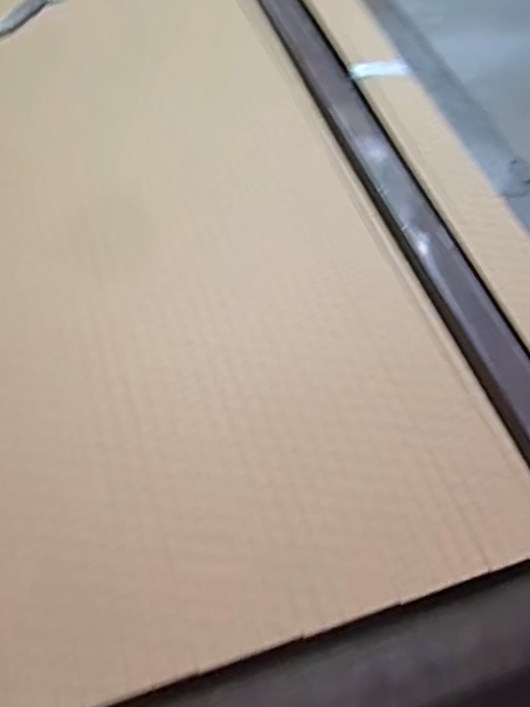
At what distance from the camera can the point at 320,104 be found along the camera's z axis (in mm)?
645

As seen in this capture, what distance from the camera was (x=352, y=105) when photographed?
64.9 cm

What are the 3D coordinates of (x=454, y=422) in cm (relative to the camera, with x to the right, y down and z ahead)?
(15.3, 5.4, 49.7)

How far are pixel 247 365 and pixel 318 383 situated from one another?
61 mm

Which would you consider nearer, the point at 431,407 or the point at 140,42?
the point at 431,407

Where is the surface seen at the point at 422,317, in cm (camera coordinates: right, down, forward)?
(13.9, -3.5, 53.4)

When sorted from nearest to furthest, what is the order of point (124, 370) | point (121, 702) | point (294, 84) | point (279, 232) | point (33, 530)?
point (121, 702)
point (33, 530)
point (124, 370)
point (279, 232)
point (294, 84)

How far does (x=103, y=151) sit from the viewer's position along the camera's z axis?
59.1 centimetres

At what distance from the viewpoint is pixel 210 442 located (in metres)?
0.45

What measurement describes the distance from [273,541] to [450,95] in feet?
2.16

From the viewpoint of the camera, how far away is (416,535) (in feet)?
1.48

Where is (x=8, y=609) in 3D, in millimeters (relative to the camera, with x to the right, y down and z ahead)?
(-172, 169, 383)

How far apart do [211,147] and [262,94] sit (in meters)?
0.11

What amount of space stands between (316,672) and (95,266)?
355 millimetres

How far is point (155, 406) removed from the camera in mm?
455

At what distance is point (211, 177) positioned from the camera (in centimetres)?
59.5

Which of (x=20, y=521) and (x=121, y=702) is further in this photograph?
(x=20, y=521)

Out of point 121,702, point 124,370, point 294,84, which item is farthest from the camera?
point 294,84

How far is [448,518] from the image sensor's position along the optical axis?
46.0 cm

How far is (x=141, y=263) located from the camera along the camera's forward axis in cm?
52.1

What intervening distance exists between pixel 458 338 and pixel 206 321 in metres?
0.22

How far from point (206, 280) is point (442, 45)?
91.32 inches

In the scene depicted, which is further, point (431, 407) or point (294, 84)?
point (294, 84)
